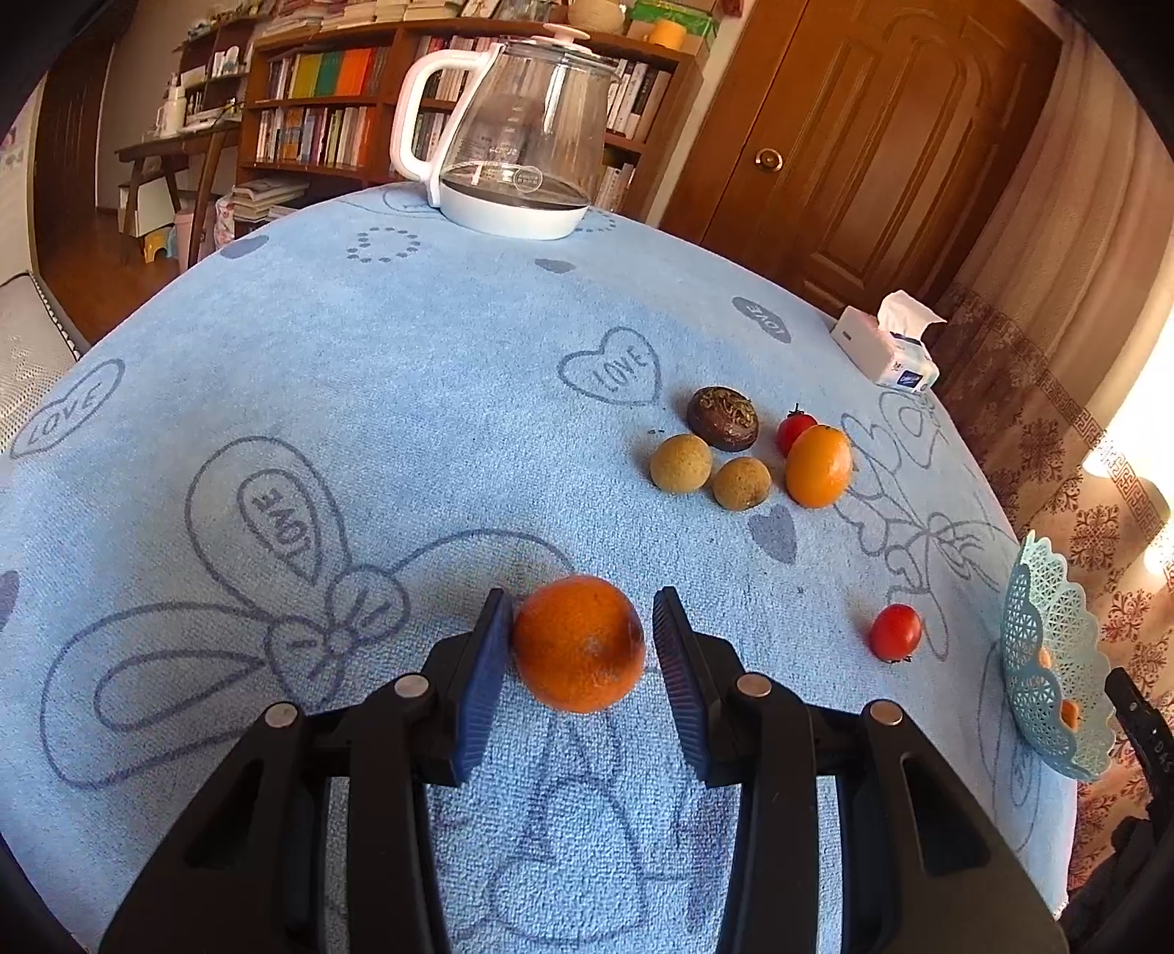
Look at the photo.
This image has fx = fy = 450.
object width the tangerine (millimeters): 33
the tangerine depth value (millimeters): 97
